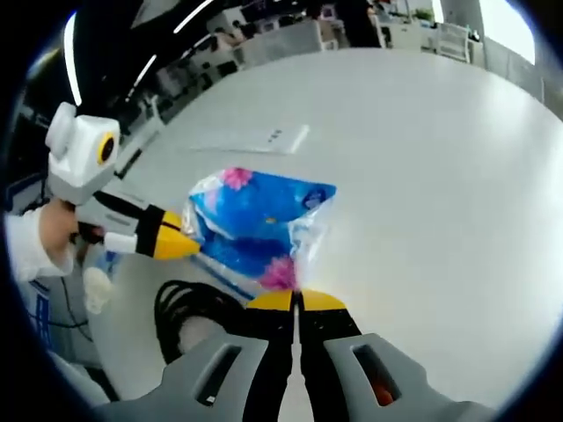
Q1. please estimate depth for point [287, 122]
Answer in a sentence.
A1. It's roughly 25.5 cm from the lens.

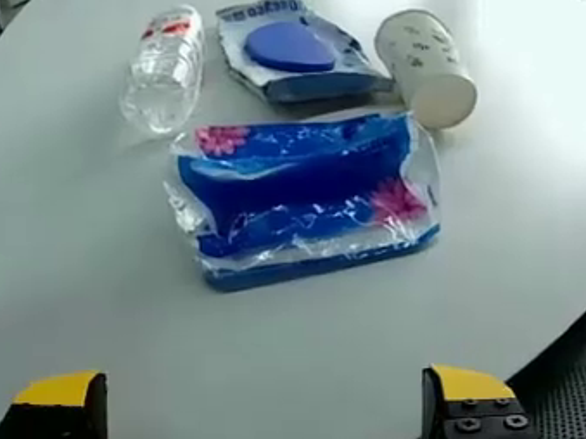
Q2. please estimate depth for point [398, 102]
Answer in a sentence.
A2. It's roughly 27.1 cm from the lens.

